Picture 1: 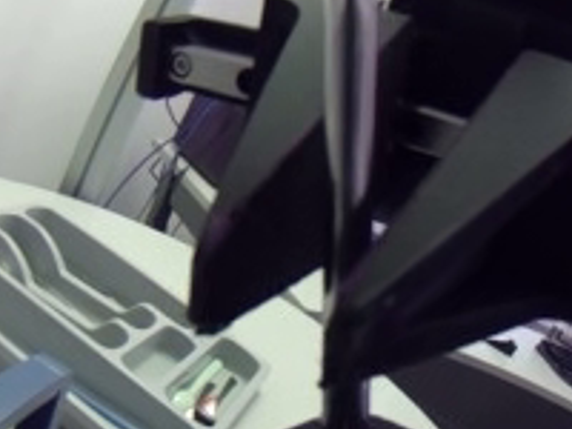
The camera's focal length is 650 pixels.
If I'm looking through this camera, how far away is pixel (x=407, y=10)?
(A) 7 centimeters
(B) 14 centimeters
B
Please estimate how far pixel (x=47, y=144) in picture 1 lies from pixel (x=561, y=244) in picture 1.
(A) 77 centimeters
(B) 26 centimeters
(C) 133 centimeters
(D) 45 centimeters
C
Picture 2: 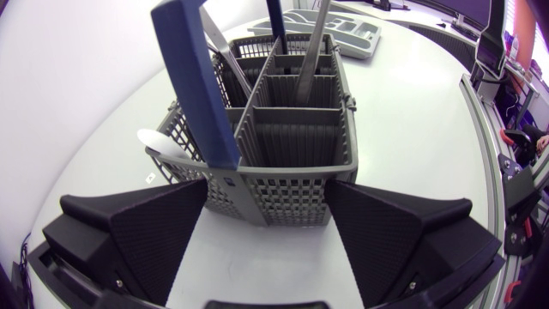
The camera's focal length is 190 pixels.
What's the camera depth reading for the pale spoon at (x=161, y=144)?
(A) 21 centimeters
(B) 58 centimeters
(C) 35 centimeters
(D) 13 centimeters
D
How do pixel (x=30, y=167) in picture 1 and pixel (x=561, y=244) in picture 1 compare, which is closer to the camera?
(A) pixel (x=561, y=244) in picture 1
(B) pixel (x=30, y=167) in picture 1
A
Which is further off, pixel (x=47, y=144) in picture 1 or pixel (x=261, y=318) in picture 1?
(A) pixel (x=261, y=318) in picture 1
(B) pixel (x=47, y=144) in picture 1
B
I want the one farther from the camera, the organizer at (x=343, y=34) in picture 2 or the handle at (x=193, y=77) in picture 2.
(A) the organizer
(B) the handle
A
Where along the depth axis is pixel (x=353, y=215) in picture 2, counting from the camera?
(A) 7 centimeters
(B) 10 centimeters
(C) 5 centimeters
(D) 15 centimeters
A
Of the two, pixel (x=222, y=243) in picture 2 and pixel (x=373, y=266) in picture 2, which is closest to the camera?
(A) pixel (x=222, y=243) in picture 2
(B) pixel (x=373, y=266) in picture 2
B
